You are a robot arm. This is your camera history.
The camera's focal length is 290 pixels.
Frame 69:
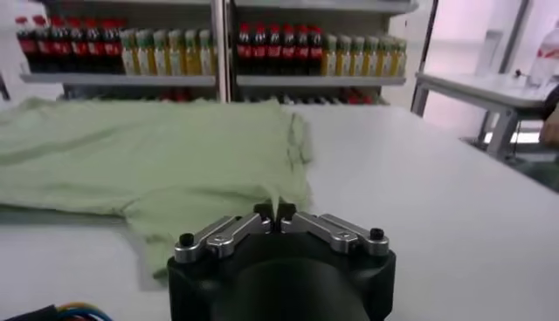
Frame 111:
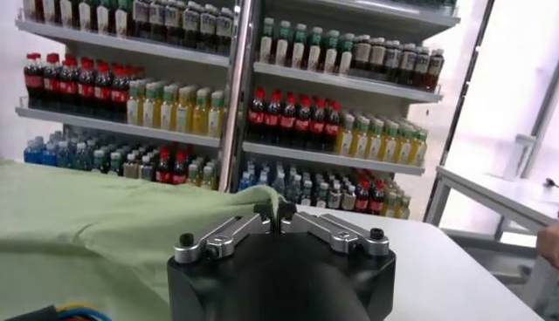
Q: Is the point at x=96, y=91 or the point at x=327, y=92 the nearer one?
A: the point at x=96, y=91
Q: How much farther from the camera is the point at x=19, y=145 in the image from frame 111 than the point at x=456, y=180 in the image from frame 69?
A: 1609 mm
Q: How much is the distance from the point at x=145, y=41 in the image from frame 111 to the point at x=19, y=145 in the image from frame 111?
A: approximately 1503 mm
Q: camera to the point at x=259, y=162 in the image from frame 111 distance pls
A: approximately 1587 mm
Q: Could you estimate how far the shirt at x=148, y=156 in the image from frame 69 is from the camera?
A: approximately 415 mm
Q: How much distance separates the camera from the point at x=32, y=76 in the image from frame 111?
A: approximately 1243 mm
